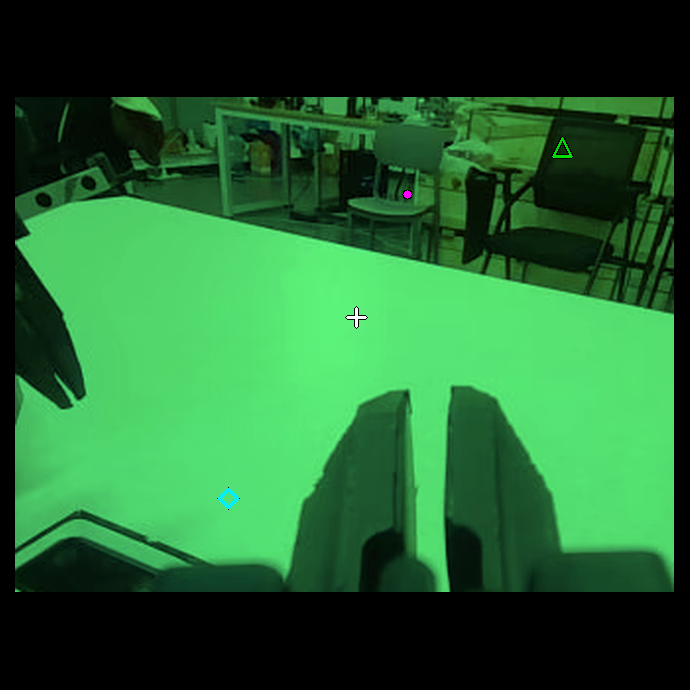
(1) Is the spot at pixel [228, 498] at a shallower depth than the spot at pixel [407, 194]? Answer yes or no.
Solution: Yes
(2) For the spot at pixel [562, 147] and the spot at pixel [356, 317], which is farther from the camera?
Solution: The spot at pixel [562, 147]
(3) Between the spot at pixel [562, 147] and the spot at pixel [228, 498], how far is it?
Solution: Approx. 3039 mm
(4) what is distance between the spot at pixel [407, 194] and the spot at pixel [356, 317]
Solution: Approx. 3197 mm
